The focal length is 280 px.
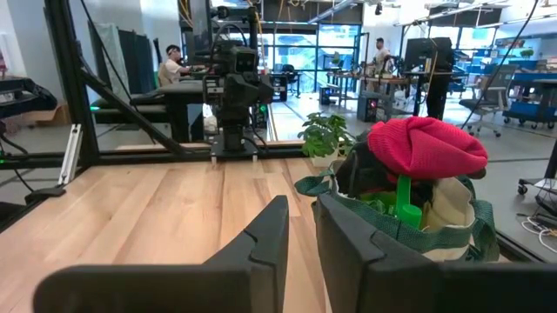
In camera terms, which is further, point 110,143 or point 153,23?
point 153,23

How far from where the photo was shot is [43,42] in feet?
14.115

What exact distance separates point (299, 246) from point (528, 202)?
281.2cm

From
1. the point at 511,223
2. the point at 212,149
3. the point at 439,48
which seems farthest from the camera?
the point at 439,48

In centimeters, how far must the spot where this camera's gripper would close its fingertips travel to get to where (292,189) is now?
47.7

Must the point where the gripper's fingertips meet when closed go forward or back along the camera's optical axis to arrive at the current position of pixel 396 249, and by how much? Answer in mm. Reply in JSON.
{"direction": "back", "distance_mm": 45}

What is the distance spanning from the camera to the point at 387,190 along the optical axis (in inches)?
11.01

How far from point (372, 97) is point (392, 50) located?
1.037 m

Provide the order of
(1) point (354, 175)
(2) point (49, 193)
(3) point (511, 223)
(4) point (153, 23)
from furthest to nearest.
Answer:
(4) point (153, 23) > (3) point (511, 223) > (2) point (49, 193) > (1) point (354, 175)

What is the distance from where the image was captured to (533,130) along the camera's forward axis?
4612 mm

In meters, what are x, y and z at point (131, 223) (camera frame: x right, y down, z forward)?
(-0.235, 0.107, 0.458)

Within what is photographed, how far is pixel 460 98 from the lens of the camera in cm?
482.9

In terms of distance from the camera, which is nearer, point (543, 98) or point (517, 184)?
point (517, 184)

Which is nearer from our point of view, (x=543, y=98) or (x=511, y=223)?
(x=511, y=223)

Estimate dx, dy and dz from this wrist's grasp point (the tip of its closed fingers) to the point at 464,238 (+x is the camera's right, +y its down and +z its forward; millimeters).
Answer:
(113, 34, 74)

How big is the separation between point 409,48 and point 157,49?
4.338 meters

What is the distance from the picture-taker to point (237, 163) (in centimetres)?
73.6

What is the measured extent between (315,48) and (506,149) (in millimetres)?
3482

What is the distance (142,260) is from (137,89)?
544.0 centimetres

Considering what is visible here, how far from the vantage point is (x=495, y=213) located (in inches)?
84.60

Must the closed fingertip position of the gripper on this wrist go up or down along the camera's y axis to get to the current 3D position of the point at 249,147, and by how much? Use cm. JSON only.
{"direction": "up", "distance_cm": 4.8}

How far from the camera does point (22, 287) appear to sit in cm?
32.7

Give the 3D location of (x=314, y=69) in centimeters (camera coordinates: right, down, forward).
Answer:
(75.4, -171.1, 548.1)

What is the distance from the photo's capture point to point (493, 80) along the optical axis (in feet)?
14.846

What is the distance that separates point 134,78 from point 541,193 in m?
5.734

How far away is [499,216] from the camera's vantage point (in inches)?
82.44

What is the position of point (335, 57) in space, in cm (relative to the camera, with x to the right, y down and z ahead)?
(114.2, -191.9, 539.1)
